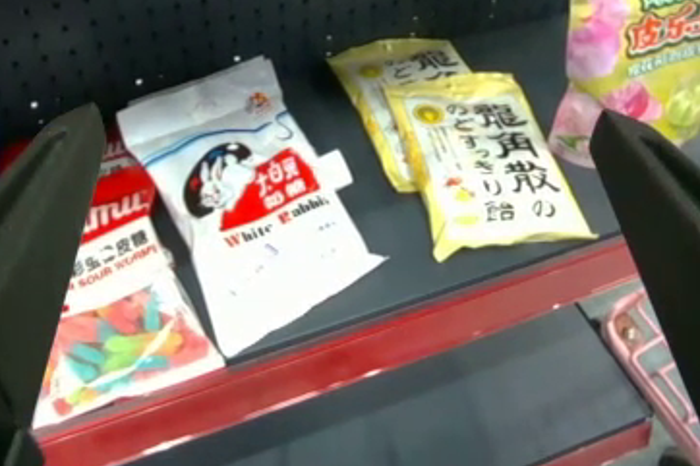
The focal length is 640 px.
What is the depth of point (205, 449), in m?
0.76
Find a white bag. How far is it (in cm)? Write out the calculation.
Pixel: (221, 147)
Edge pixels: (181, 231), (314, 155)
Size in the image = sqrt((314 - 181)^2 + (231 - 155)^2) = 153 px
Physical size ≈ 11.9 cm
Depth = focal length * physical size / size in the image = 640 * 11.9 / 153 = 49.8 cm
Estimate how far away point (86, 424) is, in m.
0.41
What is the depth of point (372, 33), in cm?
64.1
